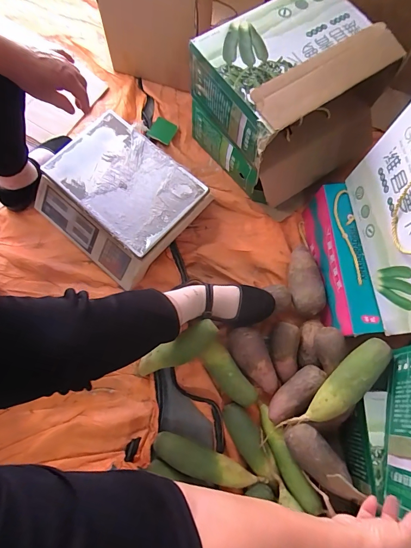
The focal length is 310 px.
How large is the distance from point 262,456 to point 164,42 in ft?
3.308

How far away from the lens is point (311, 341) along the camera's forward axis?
689mm

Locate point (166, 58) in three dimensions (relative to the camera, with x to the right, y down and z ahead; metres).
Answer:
(-0.108, -0.587, 0.850)

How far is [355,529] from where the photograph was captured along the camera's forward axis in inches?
13.16

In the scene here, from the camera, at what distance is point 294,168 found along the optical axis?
0.769m

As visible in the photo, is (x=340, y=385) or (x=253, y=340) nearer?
(x=340, y=385)

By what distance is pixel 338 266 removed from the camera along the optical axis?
0.675m

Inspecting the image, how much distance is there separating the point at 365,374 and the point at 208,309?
319 mm

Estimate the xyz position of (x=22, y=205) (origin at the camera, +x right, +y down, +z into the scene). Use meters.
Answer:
(-0.478, -0.178, 0.811)

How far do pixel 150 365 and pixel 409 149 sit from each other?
0.631 m

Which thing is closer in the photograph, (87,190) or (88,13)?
(87,190)

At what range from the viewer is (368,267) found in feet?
2.136

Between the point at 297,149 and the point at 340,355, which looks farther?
the point at 297,149

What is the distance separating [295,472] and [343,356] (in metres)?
0.243

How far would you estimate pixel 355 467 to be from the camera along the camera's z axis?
609 millimetres

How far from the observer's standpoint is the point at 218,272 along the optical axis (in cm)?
78.3

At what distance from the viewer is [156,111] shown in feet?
2.994

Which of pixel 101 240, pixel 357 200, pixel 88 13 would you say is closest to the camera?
pixel 357 200

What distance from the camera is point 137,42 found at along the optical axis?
848mm

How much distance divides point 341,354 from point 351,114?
0.588 metres

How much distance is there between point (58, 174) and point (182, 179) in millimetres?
293

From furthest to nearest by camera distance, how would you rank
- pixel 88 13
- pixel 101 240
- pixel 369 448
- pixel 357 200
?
1. pixel 88 13
2. pixel 101 240
3. pixel 357 200
4. pixel 369 448

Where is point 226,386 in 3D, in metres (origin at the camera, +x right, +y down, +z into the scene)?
(0.045, 0.241, 0.668)
